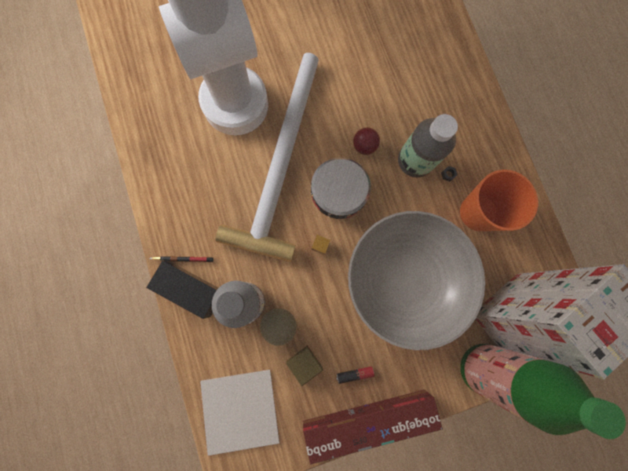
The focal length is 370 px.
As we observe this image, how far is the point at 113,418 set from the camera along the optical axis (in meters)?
1.267

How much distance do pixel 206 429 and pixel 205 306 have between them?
16.7cm

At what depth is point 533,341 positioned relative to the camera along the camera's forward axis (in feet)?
1.395

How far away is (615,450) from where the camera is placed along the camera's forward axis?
51.36 inches

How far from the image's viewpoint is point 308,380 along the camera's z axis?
494 mm

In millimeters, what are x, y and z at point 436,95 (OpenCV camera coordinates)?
(195, -222, 590)

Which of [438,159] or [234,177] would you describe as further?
[234,177]

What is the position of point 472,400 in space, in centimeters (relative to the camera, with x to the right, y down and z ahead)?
(22.1, 23.1, 52.1)

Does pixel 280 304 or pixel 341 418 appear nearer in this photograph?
pixel 341 418

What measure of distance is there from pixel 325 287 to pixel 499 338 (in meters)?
0.247

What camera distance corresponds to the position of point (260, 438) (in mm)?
501

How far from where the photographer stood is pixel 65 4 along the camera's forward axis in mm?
1497

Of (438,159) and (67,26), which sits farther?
(67,26)

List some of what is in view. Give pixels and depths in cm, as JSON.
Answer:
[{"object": "block", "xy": [320, 244], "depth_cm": 52.6}, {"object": "battery", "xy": [355, 374], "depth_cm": 50.7}, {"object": "bowl", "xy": [416, 280], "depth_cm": 54.0}, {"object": "hammer", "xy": [275, 177], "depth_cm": 53.4}]

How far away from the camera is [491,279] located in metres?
0.548

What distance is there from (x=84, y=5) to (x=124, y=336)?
1060 millimetres

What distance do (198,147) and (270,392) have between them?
1.217 ft

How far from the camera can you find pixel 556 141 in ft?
4.844
